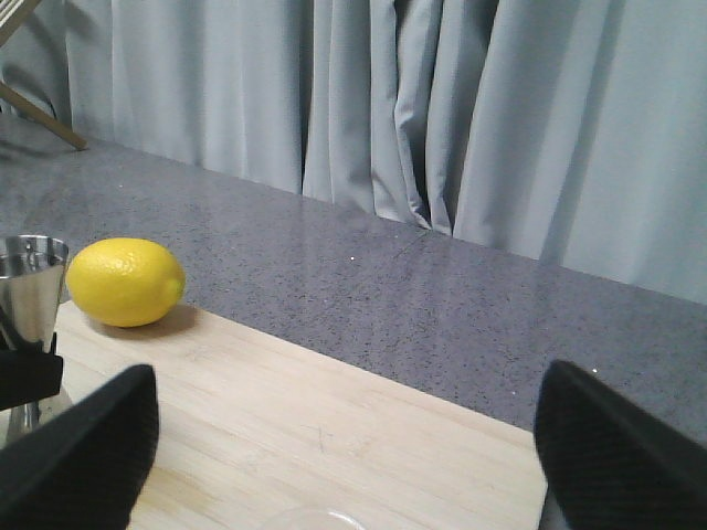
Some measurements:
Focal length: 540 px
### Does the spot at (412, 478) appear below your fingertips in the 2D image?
yes

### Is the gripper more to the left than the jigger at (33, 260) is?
no

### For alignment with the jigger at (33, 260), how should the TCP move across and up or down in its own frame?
158 mm left; 27 mm down

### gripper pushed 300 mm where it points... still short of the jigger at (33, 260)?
no

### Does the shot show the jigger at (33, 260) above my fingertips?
yes

